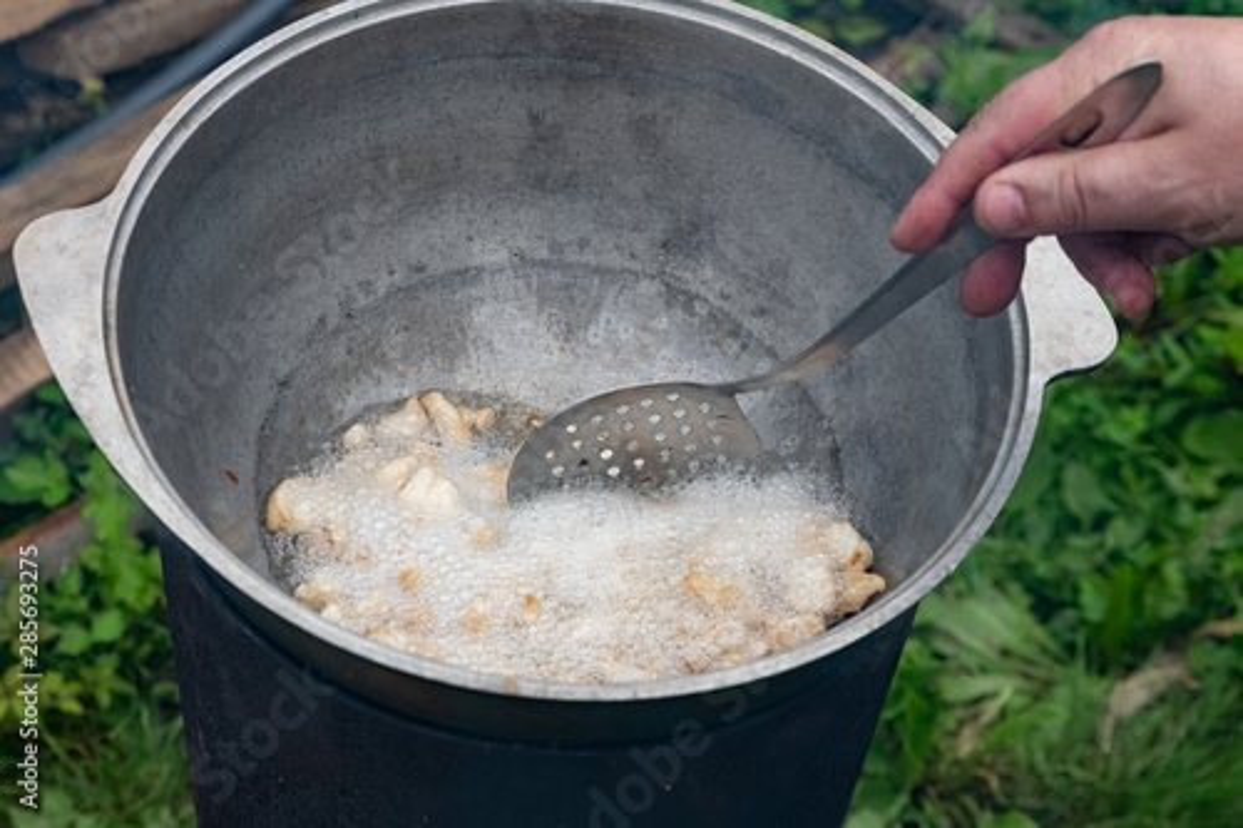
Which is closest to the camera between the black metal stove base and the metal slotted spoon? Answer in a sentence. Checking the black metal stove base against the metal slotted spoon, the one with less depth is the black metal stove base.
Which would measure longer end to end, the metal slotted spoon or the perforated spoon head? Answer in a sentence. Between the perforated spoon head and the metal slotted spoon, the bigger item is the metal slotted spoon.
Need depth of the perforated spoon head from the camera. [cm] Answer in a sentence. The distance from the camera to the perforated spoon head is 82.9 centimeters.
